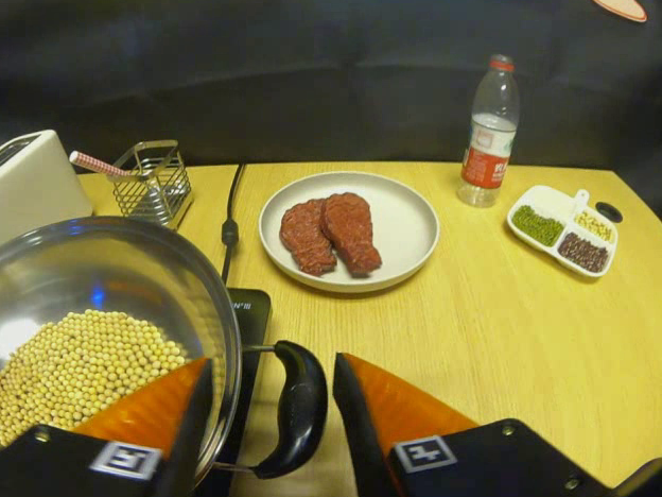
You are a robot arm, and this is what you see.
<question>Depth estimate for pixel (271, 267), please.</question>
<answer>14.4 inches.</answer>
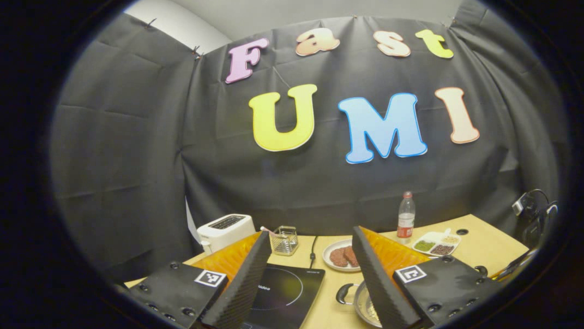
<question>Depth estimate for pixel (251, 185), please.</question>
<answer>33.9 inches.</answer>
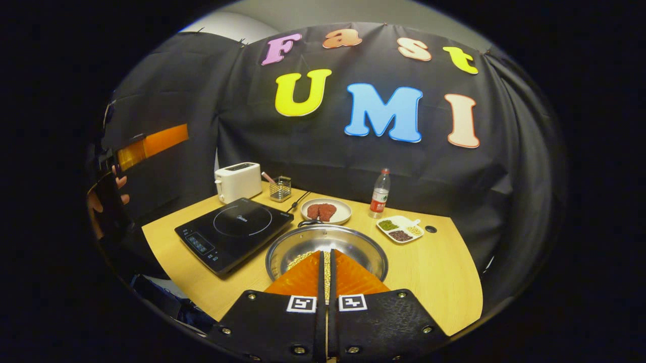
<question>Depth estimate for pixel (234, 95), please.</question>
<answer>31.5 inches.</answer>
